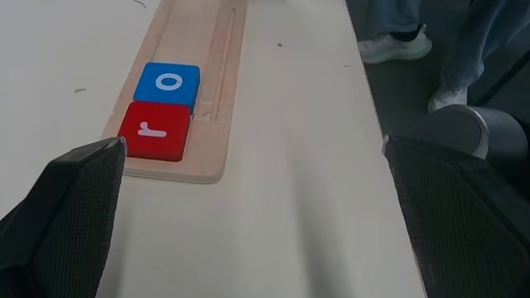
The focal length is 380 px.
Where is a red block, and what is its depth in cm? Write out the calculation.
Position in the image: (153, 128)
Edge pixels: (120, 126), (187, 134)
Size in the image = √((187 - 120)² + (134 - 126)²) = 67 px
True size ≈ 3.4 cm
Distance from the camera = focal length × true size / size in the image = 380 × 3.4 / 67 = 19.3 cm
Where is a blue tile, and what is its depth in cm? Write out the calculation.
Position in the image: (165, 84)
Edge pixels: (141, 78), (197, 89)
Size in the image = √((197 - 141)² + (89 - 78)²) = 57 px
True size ≈ 3.3 cm
Distance from the camera = focal length × true size / size in the image = 380 × 3.3 / 57 = 22.0 cm
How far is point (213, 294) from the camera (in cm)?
14.8
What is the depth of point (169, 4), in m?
0.284
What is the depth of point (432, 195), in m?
0.082
